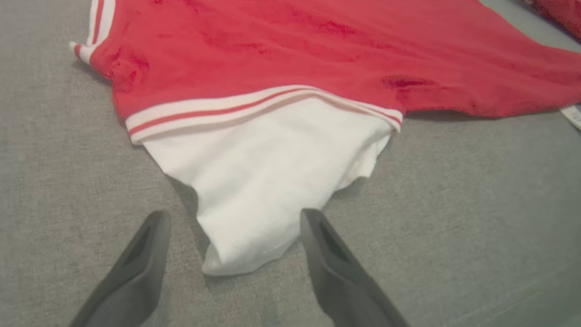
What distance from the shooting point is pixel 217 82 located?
0.19 meters

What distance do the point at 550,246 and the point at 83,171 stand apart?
0.27m

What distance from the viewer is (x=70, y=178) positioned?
13.3 cm

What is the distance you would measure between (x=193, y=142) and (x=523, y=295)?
0.654 ft

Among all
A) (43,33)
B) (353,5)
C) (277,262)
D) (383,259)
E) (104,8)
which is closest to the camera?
(277,262)

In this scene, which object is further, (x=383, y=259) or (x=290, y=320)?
(x=383, y=259)

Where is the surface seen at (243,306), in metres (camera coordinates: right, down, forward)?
(-0.019, 0.058, 0.126)

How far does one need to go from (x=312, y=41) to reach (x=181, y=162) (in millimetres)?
144

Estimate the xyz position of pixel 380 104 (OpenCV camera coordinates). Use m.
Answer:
(0.052, -0.034, 0.208)

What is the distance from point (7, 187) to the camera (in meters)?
0.12

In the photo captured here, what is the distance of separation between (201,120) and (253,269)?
7.9cm

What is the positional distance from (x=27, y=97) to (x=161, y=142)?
76 millimetres

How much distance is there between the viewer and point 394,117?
0.20 m

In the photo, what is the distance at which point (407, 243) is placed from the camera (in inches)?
6.87

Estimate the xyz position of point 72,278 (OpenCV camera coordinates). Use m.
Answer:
(-0.083, 0.044, 0.110)

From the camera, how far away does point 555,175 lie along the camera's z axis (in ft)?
0.81

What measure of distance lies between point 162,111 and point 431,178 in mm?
157

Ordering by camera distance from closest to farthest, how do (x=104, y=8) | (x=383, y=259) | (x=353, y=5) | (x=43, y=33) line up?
(x=383, y=259), (x=43, y=33), (x=104, y=8), (x=353, y=5)

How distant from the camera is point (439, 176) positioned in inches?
8.22

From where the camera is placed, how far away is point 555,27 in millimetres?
475

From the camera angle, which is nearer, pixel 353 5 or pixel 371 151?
pixel 371 151

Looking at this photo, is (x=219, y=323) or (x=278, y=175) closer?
(x=219, y=323)

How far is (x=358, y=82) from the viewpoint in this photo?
21.3 centimetres
